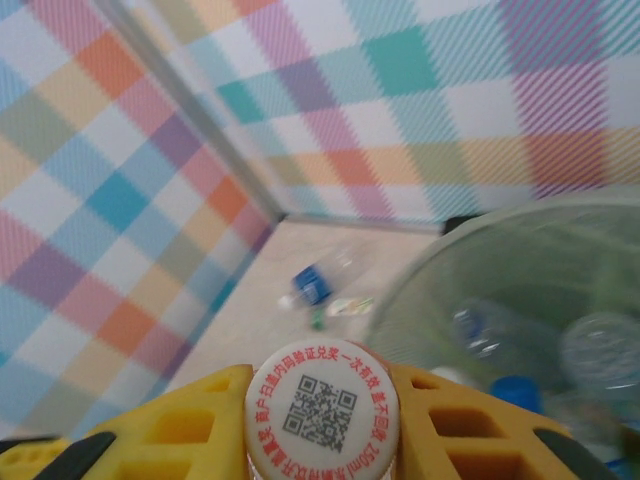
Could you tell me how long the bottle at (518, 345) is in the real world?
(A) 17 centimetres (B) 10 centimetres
B
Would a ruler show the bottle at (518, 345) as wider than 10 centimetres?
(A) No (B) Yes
A
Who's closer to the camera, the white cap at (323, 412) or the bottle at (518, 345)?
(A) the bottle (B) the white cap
B
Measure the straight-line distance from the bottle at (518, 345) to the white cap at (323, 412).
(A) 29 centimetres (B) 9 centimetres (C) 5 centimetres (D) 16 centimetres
A
